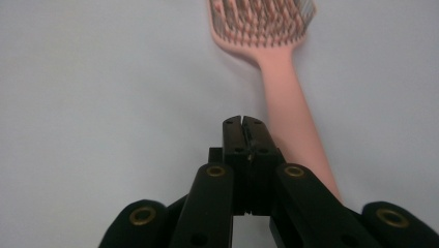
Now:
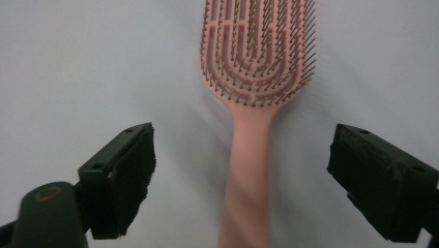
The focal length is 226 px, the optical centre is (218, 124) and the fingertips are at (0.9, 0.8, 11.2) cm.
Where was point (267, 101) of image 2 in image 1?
[283, 42]
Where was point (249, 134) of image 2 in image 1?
[276, 67]
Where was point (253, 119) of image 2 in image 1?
[275, 55]
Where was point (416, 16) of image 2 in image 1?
out of view
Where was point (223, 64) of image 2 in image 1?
[234, 26]
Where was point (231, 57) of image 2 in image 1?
[240, 19]
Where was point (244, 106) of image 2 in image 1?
[265, 48]
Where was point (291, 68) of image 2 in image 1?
[292, 18]
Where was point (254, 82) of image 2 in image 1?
[266, 31]
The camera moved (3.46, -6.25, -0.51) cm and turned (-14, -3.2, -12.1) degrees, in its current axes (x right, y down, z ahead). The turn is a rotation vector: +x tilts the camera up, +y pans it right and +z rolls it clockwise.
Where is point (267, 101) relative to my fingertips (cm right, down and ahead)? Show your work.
Match in image 1: (283, 42)
Lens distortion: small
Without the rotation = (283, 42) rotated by (14, 3.2, 12.1) degrees = (331, -10)
Shift in y = -10 - 101 = -111 px
Pixels from centre = -10 - 124 = -134 px
Depth = (focal length * move down - pixels from centre * move ahead) / shift = (226 * (-6.25) - (-134) * (-0.51)) / (-111) = (-1412.5 - 68.34) / (-111) = -1480.84 / (-111) = 13.3 cm
Right of the camera = (x - centre x) * depth / focal length = (267 - 218) * 13.3 / 226 = 2.9 cm
Down from the camera = (y - centre y) * depth / focal length = (101 - 124) * 13.3 / 226 = -1.4 cm
From the fingertips = (right, down, depth) - fingertips = (2.9, -1.4, 13.3) - (0.9, 0.8, 11.2) = (2.0, -2.2, 2.1) cm
Between the fingers? no
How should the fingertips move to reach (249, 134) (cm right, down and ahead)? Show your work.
Match in image 1: (276, 67)
Lens distortion: small
Without the rotation = (276, 67) rotated by (14, 3.2, 12.1) degrees = (314, 19)
Shift in y = 19 - 134 = -115 px
Pixels from centre = 19 - 124 = -105 px
Depth = (focal length * move down - pixels from centre * move ahead) / shift = (226 * (-6.25) - (-105) * (-0.51)) / (-115) = (-1412.5 - 53.55) / (-115) = -1466.05 / (-115) = 12.7 cm
Right of the camera = (x - centre x) * depth / focal length = (249 - 218) * 12.7 / 226 = 1.7 cm
Down from the camera = (y - centre y) * depth / focal length = (134 - 124) * 12.7 / 226 = 0.6 cm
From the fingertips = (right, down, depth) - fingertips = (1.7, 0.6, 12.7) - (0.9, 0.8, 11.2) = (0.8, -0.2, 1.5) cm
Between the fingers? maybe
